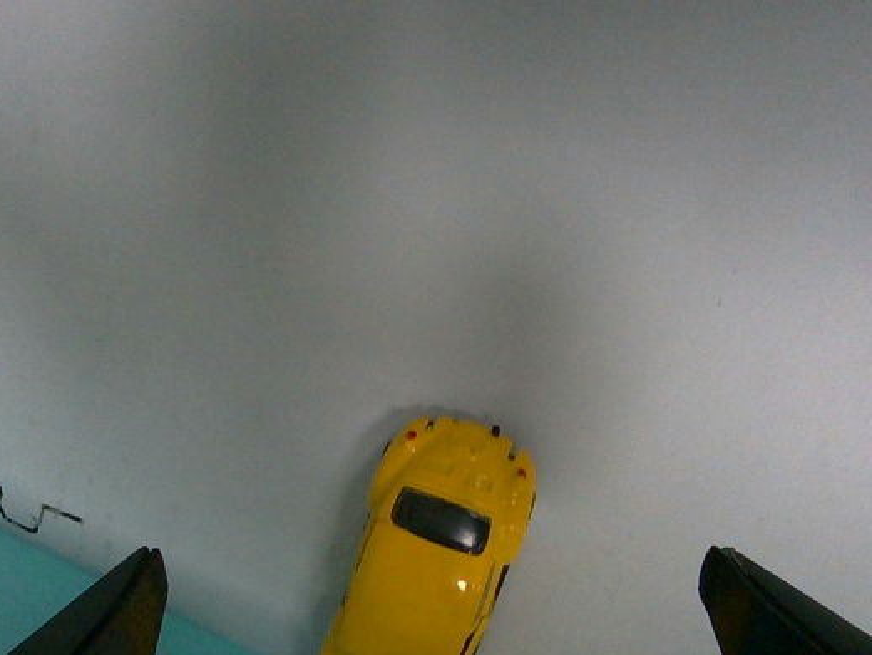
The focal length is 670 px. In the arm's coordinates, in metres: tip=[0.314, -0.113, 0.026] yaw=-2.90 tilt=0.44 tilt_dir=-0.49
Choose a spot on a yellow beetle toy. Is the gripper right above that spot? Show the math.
Yellow beetle toy: pixel (434, 575)
Where the gripper would land: (503, 416)
Offset right in the picture ≈ -0.011 m
Offset up in the picture ≈ -0.034 m
Picture right, in the arm's axes = (cos(yaw), sin(yaw)) = (cos(-2.90), sin(-2.90)) = (-0.971, -0.239)
Picture up, in the arm's axes = (-sin(yaw), cos(yaw)) = (0.239, -0.971)
Move = offset right × picture right + offset up × picture up = -0.011 × (-0.971, -0.239) + (-0.034) × (0.239, -0.971) = (0.003, 0.036) m
New position = tip + move = (0.314, -0.113) + (0.003, 0.036) = (0.317, -0.077) m
Length of the move = √(0.003² + 0.036²) = 0.036 m
Lined up (within 0.02 m)? 0.036 ≥ 0.02, so no
